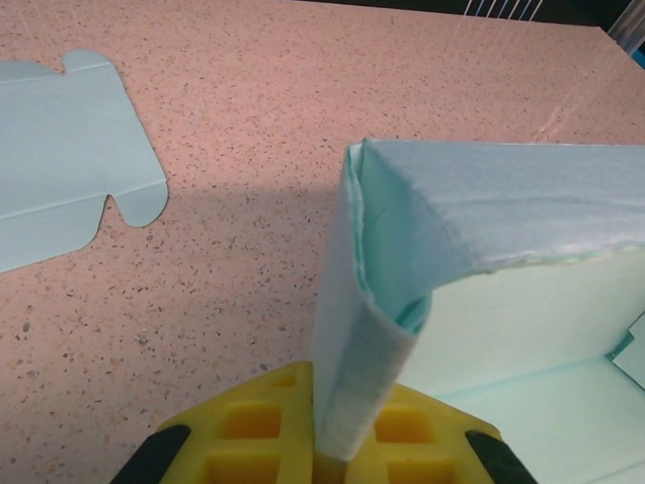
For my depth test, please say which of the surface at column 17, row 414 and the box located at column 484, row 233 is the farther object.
The surface at column 17, row 414.

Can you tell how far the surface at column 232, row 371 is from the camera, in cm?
Around 22.8 cm.

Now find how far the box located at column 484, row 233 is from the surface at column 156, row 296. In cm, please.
Around 23.2 cm.

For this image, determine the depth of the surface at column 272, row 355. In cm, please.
Around 23.8 cm.

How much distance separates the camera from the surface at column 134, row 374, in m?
Around 0.218 m.

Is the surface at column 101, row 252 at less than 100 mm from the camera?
No.

